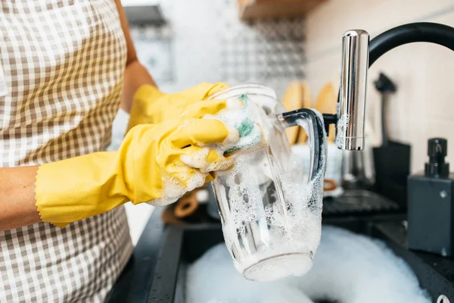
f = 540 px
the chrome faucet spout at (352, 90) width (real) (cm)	2.8
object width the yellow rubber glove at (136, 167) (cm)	9.1
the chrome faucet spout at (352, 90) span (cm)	13.6
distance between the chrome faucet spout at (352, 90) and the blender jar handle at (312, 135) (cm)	7.9
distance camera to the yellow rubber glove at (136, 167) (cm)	67.5
